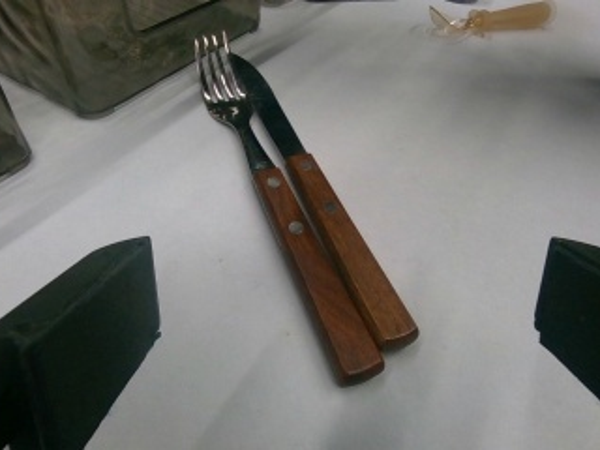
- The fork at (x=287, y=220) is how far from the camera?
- About 164 mm.
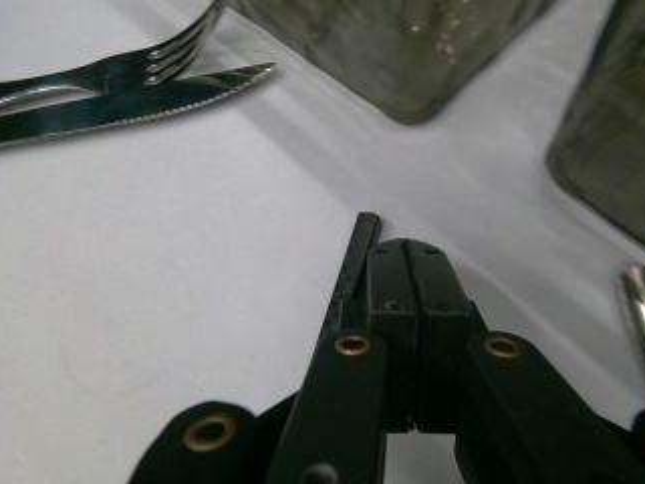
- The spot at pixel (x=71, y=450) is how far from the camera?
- About 114 mm.
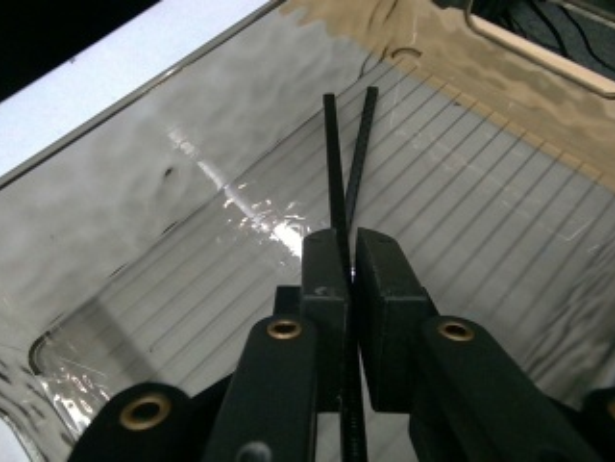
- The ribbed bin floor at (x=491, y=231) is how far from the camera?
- About 190 mm.
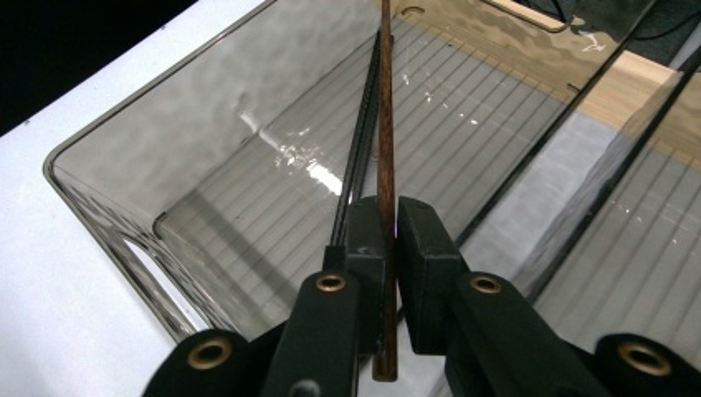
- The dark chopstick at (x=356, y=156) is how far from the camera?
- About 226 mm.
